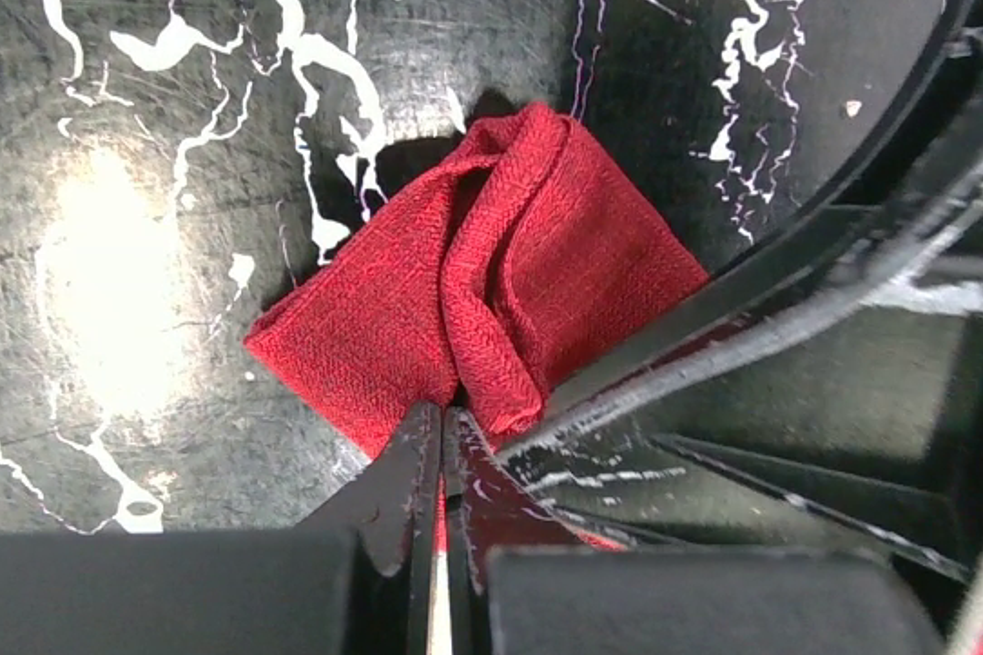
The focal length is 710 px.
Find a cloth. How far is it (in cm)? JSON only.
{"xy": [515, 262], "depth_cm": 14.6}
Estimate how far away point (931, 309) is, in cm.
9.5
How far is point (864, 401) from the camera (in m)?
0.11
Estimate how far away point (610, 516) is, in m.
0.14
